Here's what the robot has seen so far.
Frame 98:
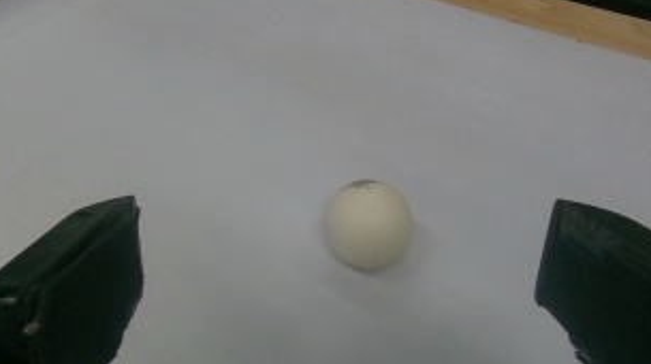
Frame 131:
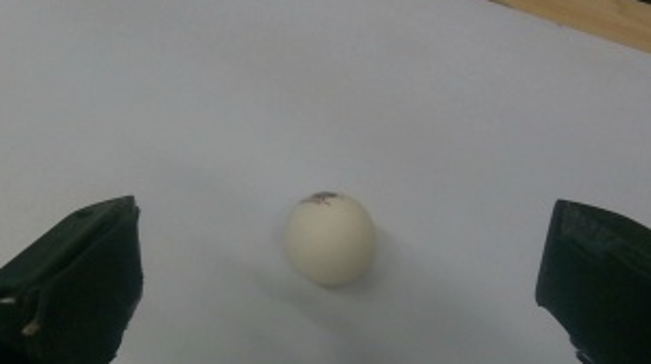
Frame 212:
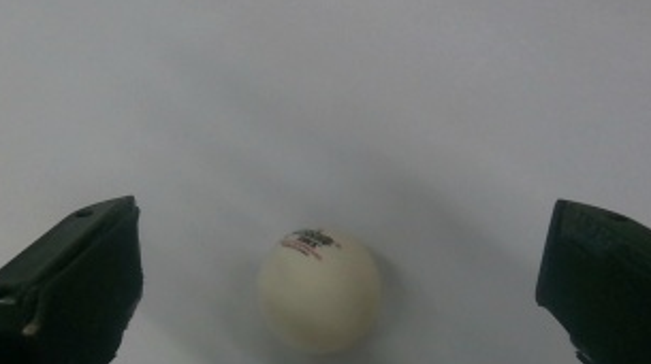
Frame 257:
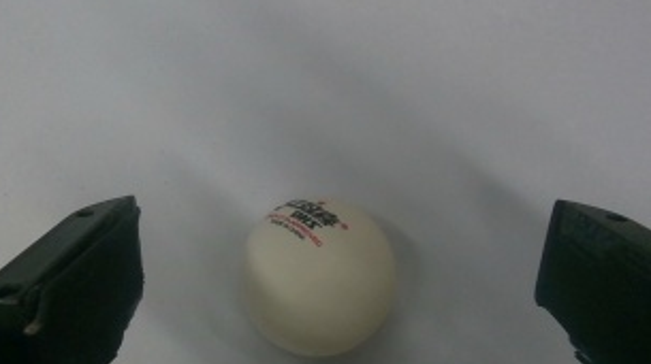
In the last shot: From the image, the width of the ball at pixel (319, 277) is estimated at 3.7cm.
